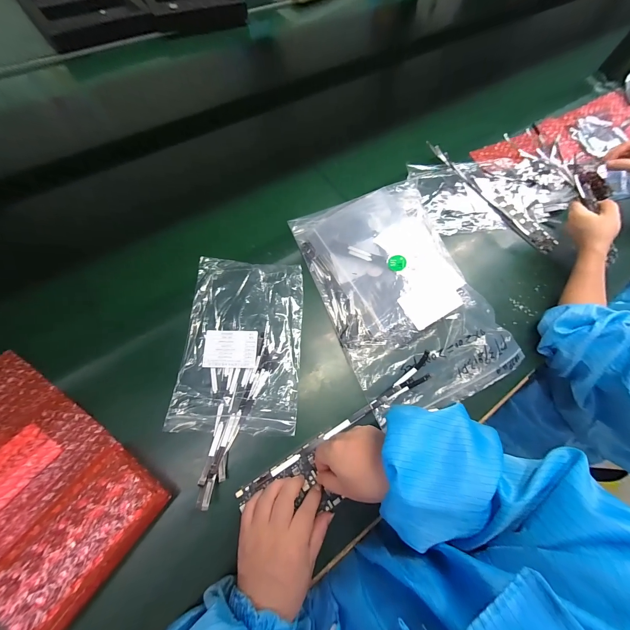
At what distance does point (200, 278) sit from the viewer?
398 mm

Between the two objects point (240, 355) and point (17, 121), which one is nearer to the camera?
point (240, 355)

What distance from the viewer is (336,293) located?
404 millimetres

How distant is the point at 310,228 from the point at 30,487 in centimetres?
47.0

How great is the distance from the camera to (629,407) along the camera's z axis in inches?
12.82

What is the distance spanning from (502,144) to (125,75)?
916 millimetres

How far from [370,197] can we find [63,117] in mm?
1623

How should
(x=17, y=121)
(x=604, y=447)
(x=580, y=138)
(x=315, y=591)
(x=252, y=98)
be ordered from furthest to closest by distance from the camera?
(x=17, y=121) → (x=252, y=98) → (x=580, y=138) → (x=604, y=447) → (x=315, y=591)

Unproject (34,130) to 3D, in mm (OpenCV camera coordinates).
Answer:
(-1223, -804, 1191)

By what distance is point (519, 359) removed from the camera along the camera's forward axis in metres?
0.385

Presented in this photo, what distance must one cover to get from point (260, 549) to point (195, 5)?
106.6 cm

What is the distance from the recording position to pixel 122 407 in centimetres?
33.8

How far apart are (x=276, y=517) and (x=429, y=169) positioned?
0.593m

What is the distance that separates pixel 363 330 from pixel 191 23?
2.770 feet

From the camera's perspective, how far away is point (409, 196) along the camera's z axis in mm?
448

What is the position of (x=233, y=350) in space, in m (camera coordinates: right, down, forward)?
(-0.111, 0.049, 0.371)

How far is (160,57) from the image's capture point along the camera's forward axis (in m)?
0.686

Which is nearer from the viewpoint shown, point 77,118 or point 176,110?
point 176,110

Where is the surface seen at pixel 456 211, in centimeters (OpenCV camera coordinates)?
(25.2, -18.4, 48.7)

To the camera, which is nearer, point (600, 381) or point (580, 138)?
point (600, 381)

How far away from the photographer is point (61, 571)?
0.845ft

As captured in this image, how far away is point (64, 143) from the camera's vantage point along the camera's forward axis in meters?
1.288

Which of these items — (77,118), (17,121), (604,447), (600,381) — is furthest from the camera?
(77,118)
